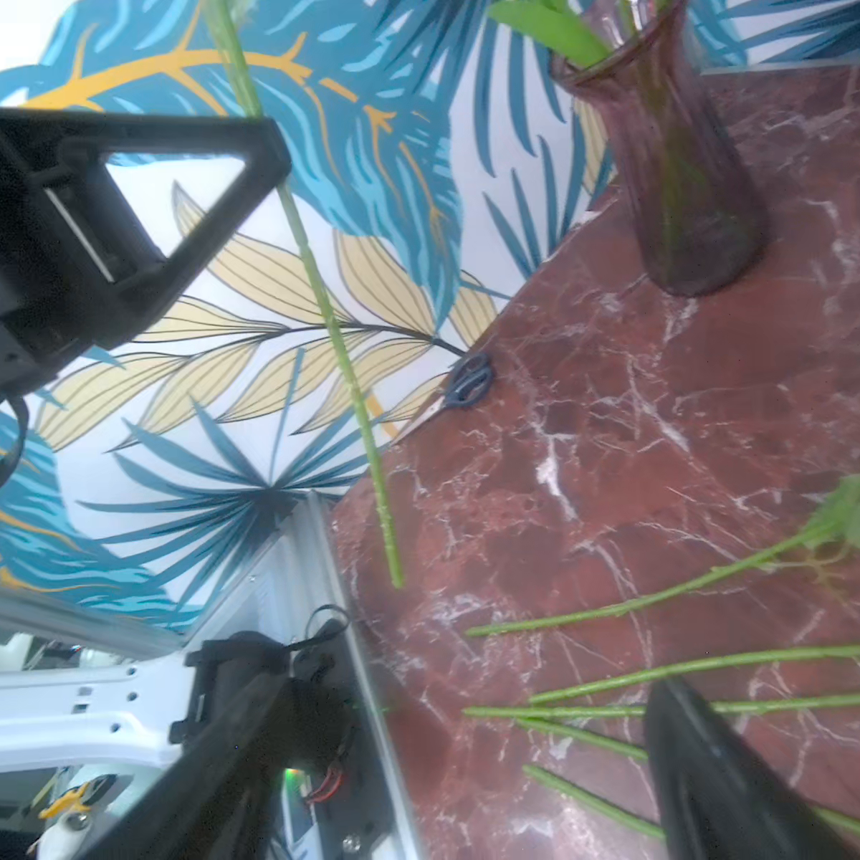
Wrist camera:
If air were blown at the dark purple vase at [698, 207] from the photo's middle outward, which way would the dark purple vase at [698, 207] be pushed, left or right? -> right
Someone who gets it wrong says the dark purple vase at [698, 207] is on which side of the gripper in the camera view, left or right? -> left
